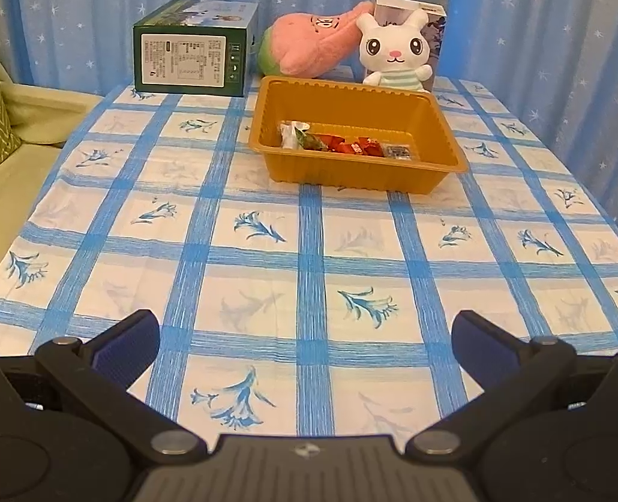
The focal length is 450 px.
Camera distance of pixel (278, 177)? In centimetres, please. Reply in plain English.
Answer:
In camera coordinates, pixel (278, 177) has a depth of 56.8 centimetres.
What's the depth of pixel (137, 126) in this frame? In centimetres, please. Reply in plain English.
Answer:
The distance between the lens and pixel (137, 126) is 63.9 centimetres.
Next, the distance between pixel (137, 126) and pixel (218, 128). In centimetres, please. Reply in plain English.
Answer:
In the real scene, pixel (137, 126) and pixel (218, 128) are separated by 12.9 centimetres, point to point.
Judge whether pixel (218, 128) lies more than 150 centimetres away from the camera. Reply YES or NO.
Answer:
NO
